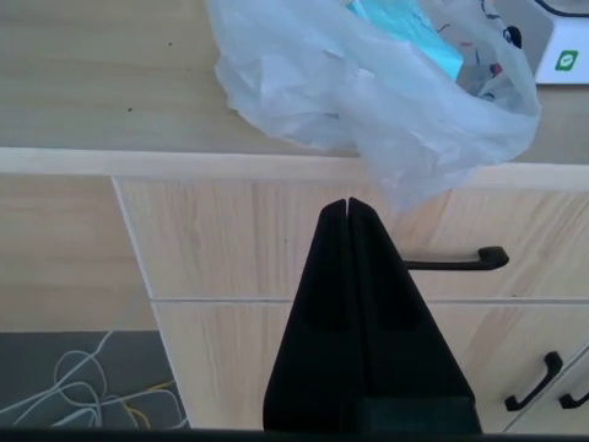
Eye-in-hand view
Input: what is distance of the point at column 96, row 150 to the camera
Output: About 26.7 cm.
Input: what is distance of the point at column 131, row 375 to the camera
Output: About 118.0 cm.
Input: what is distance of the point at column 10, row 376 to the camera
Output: About 118.0 cm.
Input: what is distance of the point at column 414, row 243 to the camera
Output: About 32.7 cm.
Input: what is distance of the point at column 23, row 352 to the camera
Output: About 122.4 cm.
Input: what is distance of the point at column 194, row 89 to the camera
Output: About 31.4 cm.
